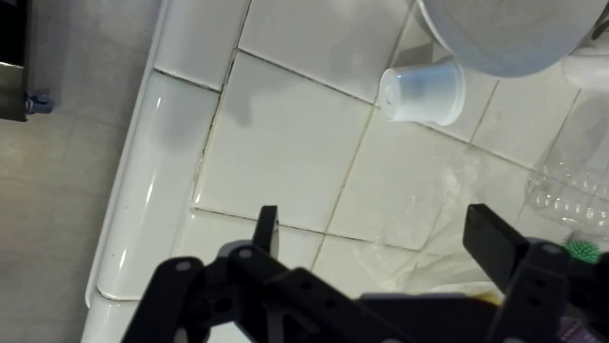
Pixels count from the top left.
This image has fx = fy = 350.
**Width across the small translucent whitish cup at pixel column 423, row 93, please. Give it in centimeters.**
4.0cm

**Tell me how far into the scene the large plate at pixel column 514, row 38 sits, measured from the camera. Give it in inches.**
10.5in

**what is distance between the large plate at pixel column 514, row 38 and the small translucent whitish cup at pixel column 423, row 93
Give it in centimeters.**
9.7cm

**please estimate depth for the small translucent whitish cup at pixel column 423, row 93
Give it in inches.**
9.3in

